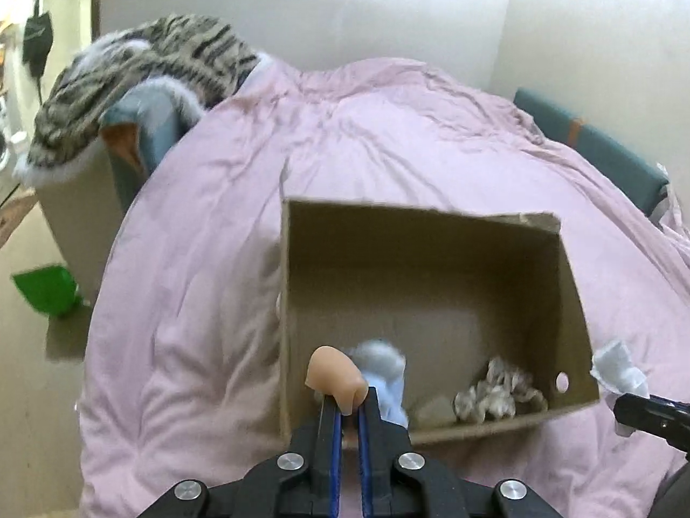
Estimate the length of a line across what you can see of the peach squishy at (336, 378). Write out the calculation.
Actual span ≈ 1.6 cm
Opposite edges: (324, 395), (350, 359)
Span in the image = √((350 − 324)² + (395 − 359)²) = 44 px
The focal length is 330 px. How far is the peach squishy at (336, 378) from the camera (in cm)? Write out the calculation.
Depth = focal length × actual span / span in the image = 330 × 1.6 / 44 = 12.0 cm
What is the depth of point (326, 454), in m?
0.081
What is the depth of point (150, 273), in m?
0.334
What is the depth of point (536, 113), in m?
1.169
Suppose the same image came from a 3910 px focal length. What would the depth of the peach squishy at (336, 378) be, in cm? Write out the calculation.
Depth = focal length × actual span / span in the image = 3910 × 1.6 / 44 = 142.2 cm
